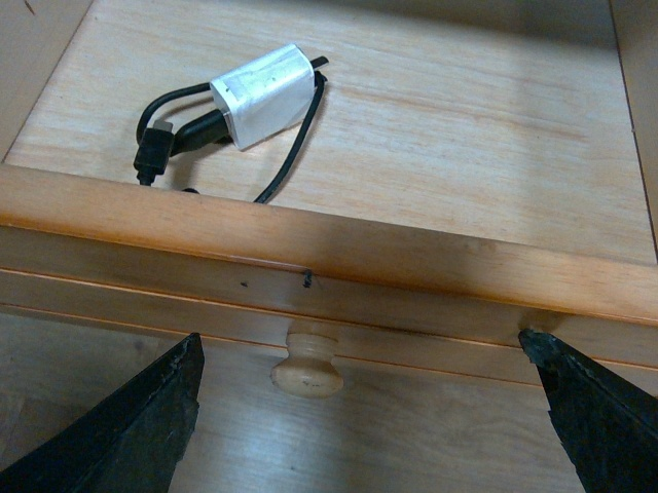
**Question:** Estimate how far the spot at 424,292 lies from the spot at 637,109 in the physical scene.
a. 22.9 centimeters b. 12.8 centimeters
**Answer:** a. 22.9 centimeters

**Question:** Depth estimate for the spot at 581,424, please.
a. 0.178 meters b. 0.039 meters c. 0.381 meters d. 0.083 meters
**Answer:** d. 0.083 meters

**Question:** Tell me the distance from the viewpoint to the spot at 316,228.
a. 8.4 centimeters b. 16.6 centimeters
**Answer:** a. 8.4 centimeters

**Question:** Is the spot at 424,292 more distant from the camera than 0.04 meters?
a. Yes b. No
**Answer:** a. Yes

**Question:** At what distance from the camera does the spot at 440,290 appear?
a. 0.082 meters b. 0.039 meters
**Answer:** a. 0.082 meters

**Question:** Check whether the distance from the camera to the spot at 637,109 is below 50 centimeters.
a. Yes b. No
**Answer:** a. Yes

